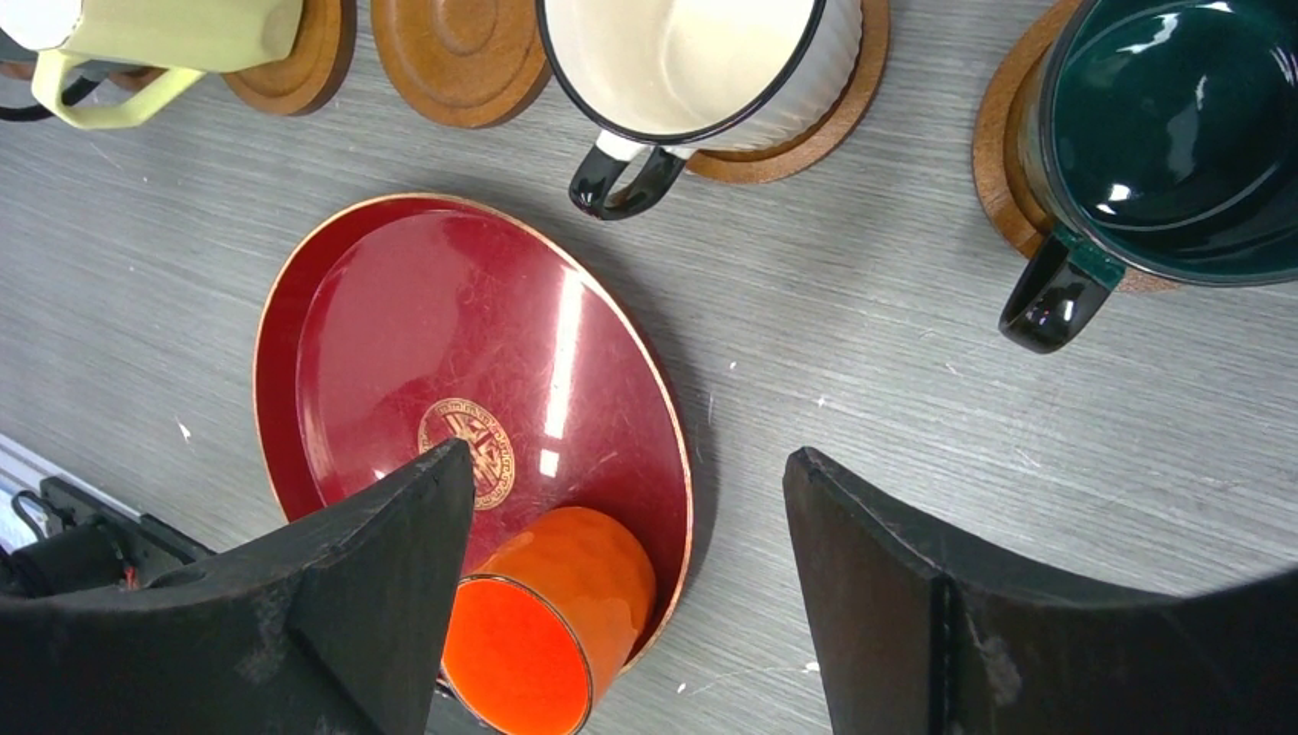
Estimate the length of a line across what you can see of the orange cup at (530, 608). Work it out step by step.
True span ≈ 8.1 cm
Edge pixels: (475, 571), (620, 668)
Span in the image = √((620 - 475)² + (668 - 571)²) = 174 px
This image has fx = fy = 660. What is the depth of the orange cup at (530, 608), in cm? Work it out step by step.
Depth = focal length × true span / span in the image = 660 × 8.1 / 174 = 30.7 cm
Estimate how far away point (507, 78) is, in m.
0.32
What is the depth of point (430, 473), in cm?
12.0
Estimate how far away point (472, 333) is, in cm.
37.0
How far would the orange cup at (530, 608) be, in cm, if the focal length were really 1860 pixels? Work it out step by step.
Depth = focal length × true span / span in the image = 1860 × 8.1 / 174 = 86.6 cm
